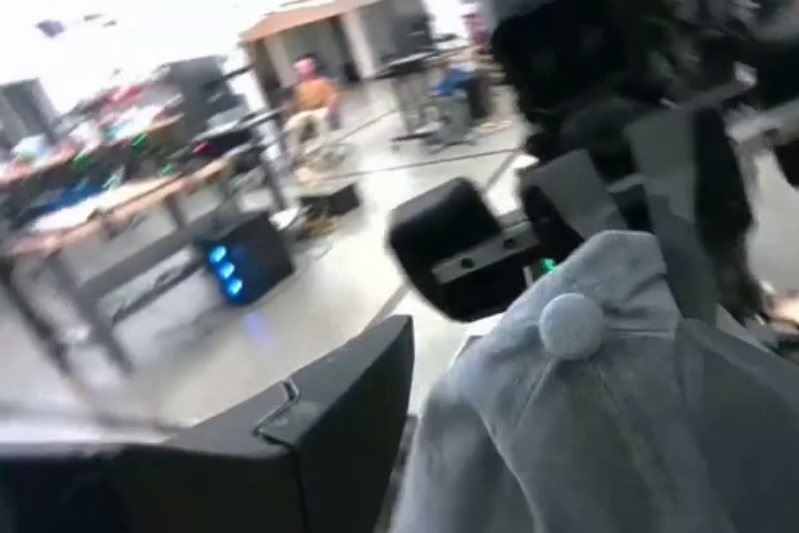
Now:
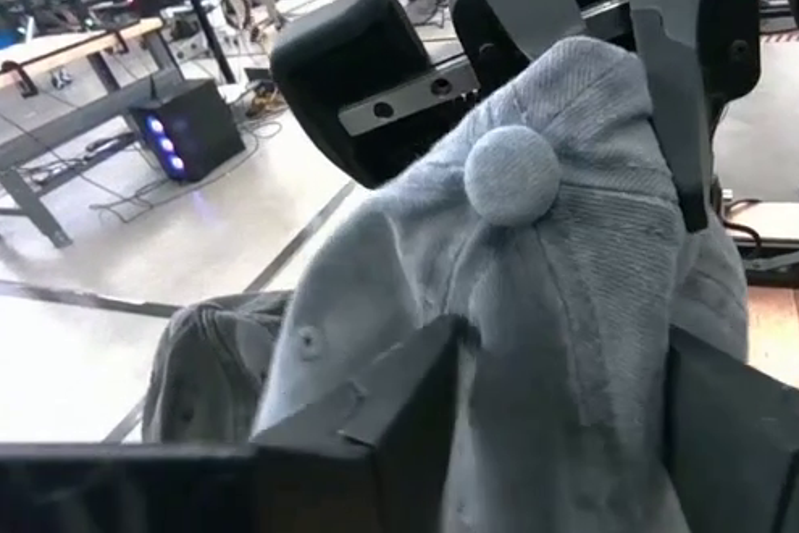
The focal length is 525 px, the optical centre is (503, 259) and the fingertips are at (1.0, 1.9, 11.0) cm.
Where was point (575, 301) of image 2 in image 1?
[627, 407]
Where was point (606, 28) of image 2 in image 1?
[627, 199]
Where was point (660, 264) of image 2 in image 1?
[684, 377]
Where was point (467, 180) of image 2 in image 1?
[541, 331]
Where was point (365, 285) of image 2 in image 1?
[464, 416]
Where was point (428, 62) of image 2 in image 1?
[500, 227]
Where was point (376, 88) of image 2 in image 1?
[462, 248]
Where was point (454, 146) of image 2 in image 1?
[528, 306]
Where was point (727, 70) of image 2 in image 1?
[723, 219]
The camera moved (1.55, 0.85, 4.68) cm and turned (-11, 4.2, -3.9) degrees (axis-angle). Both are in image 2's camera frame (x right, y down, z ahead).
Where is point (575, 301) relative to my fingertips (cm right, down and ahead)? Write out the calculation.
In image 1: (627, 407)
Lens distortion: small
Without the rotation = (627, 407) rotated by (11, -4.2, 3.9) degrees = (577, 308)
Disparity in y = 308 - 301 = 7 px, too small to triangulate
Depth ≈ 9.1 cm
Right of the camera = (x - centre x) * depth / focal length = (575 - 503) * 9.1 / 525 = 1.2 cm
Down from the camera = (y - centre y) * depth / focal length = (301 - 259) * 9.1 / 525 = 0.7 cm
From the fingertips = (right, down, depth) - fingertips = (1.2, 0.7, 9.1) - (1.0, 1.9, 11.0) = (0.2, -1.2, -1.9) cm
Between the fingers? maybe
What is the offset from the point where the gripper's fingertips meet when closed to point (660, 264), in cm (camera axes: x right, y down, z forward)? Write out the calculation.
In image 1: (684, 377)
Lens distortion: too large to triangulate
Depth ≈ 9.3 cm
Right of the camera = (x - centre x) * depth / focal length = (660 - 503) * 9.3 / 525 = 2.8 cm
Down from the camera = (y - centre y) * depth / focal length = (264 - 259) * 9.3 / 525 = 0.1 cm
From the fingertips = (right, down, depth) - fingertips = (2.8, 0.1, 9.3) - (1.0, 1.9, 11.0) = (1.8, -1.8, -1.7) cm
Between the fingers? no
